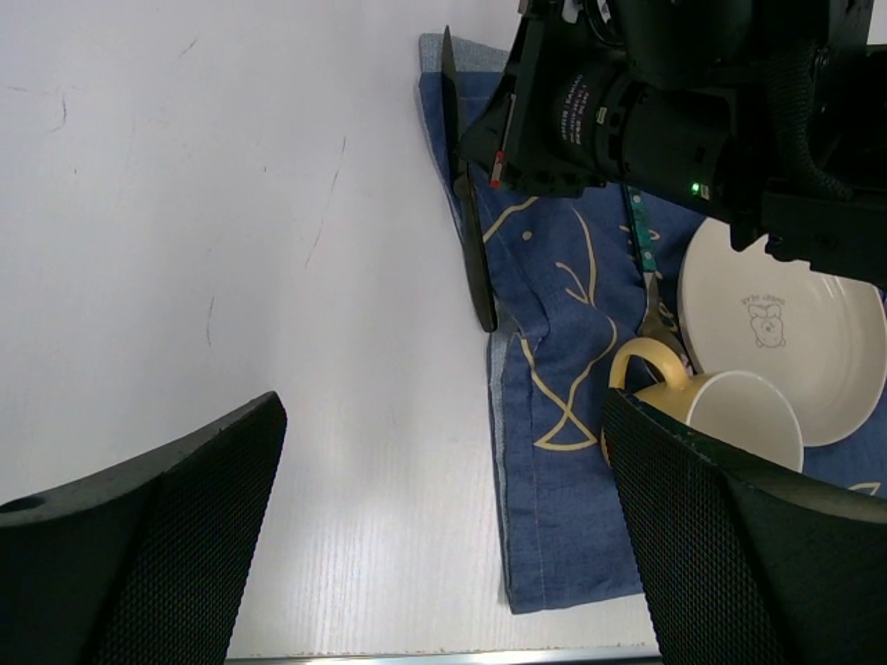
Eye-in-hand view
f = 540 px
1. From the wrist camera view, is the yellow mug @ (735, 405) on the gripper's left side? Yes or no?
No
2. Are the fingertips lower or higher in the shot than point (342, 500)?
Higher
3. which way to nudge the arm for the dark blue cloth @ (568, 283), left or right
right
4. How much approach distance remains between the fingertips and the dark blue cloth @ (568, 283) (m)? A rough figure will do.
0.17
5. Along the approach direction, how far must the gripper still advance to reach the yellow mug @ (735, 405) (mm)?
89
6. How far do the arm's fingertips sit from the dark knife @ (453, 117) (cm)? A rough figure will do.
28
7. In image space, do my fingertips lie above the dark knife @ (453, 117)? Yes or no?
No
